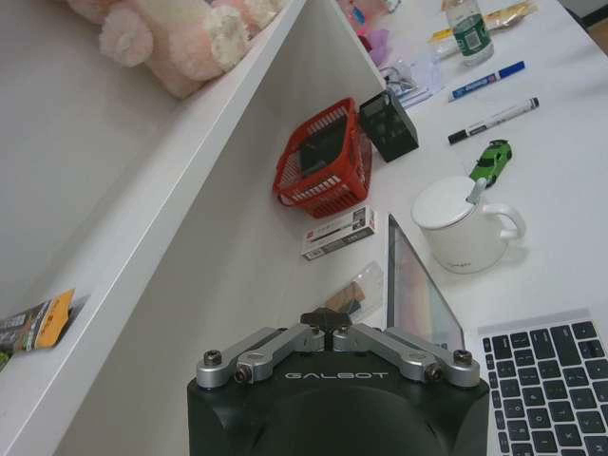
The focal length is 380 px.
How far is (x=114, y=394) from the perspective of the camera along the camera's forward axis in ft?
1.34

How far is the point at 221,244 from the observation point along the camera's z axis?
613mm

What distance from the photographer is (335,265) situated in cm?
65.6

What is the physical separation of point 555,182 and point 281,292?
1.512 feet

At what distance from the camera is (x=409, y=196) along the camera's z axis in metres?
0.65

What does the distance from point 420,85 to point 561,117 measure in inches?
14.71

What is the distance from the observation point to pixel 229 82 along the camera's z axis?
0.41 m

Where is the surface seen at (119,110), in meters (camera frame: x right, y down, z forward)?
(-0.267, -0.176, 0.533)

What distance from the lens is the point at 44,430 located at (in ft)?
0.53

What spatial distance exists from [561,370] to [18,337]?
1.422ft

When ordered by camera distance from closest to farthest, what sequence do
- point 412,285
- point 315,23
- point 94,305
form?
1. point 94,305
2. point 412,285
3. point 315,23

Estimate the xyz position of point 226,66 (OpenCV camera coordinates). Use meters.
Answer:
(-0.097, -0.206, 0.459)

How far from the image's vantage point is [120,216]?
0.32 meters

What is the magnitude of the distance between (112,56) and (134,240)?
338 mm

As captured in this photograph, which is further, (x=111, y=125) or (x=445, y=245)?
(x=111, y=125)

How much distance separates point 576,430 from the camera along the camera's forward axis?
308mm

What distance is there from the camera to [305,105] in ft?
2.76

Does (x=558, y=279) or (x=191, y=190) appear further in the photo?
(x=558, y=279)

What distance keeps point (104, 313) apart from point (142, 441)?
0.30 m

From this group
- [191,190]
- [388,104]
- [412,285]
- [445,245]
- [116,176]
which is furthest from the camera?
[388,104]

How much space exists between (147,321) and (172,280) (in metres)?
0.07

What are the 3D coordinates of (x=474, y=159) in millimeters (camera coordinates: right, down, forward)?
(277, -120, 605)

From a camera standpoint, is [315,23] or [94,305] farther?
[315,23]
